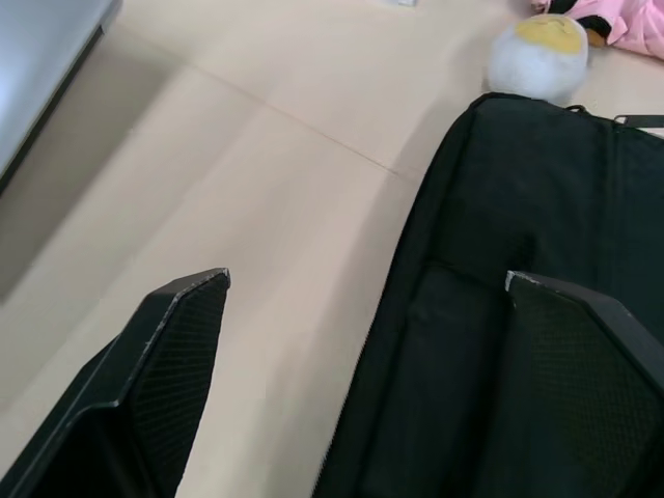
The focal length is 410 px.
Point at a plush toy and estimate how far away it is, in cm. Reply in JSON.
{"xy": [537, 61], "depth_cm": 26.3}
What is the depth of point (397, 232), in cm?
23.4
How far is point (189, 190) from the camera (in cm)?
23.6
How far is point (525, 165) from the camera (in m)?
0.218
